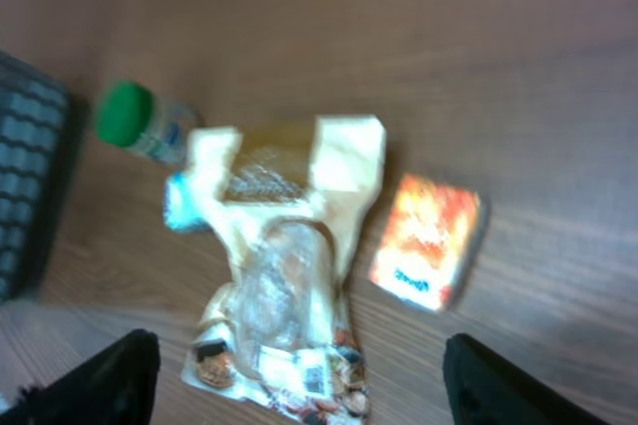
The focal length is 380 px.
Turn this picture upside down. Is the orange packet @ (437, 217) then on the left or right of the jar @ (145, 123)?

Left

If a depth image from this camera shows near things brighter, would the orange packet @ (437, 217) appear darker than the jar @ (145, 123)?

No

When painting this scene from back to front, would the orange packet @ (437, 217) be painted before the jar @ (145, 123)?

No

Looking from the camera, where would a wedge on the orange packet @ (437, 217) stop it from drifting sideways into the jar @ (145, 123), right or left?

Left

